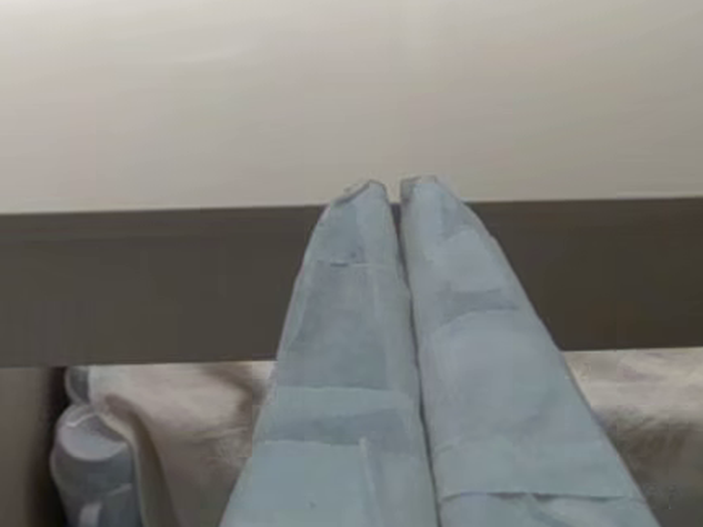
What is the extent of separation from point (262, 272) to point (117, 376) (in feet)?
1.098

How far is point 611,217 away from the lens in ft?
1.458

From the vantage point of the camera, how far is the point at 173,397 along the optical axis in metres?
0.751

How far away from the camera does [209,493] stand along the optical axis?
748 mm

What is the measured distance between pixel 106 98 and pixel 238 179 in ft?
0.283

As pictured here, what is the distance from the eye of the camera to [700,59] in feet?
1.696

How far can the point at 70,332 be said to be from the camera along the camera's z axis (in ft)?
1.569

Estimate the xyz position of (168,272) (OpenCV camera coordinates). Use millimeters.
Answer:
(-79, 4, 453)

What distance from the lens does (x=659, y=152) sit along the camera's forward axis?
462mm

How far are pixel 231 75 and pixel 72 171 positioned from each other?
95 mm

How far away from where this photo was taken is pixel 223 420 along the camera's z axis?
74.8 cm

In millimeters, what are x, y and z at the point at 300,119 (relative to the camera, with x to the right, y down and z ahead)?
(-24, -64, 476)

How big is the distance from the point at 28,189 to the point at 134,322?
0.078 m

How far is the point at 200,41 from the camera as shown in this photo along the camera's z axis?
0.520 meters

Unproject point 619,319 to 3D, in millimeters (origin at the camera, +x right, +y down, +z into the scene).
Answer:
(121, 26, 490)

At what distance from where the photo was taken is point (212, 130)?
0.468m
